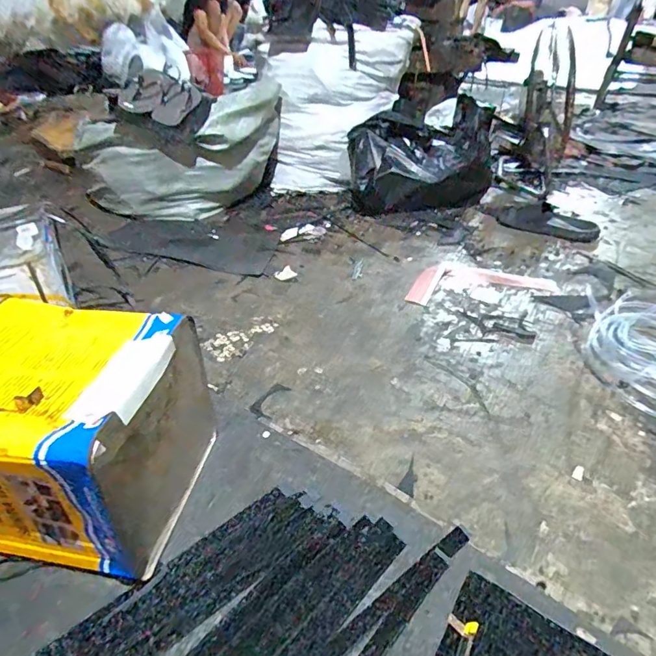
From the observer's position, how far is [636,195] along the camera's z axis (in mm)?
1570

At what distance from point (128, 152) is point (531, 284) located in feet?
3.674

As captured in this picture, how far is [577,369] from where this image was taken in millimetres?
898

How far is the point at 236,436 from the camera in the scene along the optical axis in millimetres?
728

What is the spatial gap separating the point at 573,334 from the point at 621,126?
6.169ft

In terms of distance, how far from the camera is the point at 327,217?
1.423 meters

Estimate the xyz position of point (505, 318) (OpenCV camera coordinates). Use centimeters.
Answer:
(38.3, -2.0, 102.3)

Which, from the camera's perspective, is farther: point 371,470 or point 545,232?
point 545,232

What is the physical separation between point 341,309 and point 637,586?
671mm

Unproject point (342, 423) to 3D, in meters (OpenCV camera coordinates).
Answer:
(0.024, 0.158, 0.779)

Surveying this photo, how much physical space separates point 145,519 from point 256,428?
0.221 metres

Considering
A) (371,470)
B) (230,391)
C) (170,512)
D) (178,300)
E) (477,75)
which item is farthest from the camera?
(477,75)

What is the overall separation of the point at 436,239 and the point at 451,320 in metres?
0.376

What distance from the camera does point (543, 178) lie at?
5.376ft

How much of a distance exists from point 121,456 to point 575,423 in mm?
705

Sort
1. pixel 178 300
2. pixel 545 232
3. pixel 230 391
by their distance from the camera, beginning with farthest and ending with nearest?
pixel 545 232 → pixel 178 300 → pixel 230 391

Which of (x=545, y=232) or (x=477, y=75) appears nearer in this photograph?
(x=545, y=232)

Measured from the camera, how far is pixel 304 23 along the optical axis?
60.04 inches

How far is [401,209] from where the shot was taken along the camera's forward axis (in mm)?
1448

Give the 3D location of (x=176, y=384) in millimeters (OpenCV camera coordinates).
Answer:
(-188, 71, 589)

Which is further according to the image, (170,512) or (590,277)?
(590,277)

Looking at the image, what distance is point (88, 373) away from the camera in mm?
531

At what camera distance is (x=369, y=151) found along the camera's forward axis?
1.389m
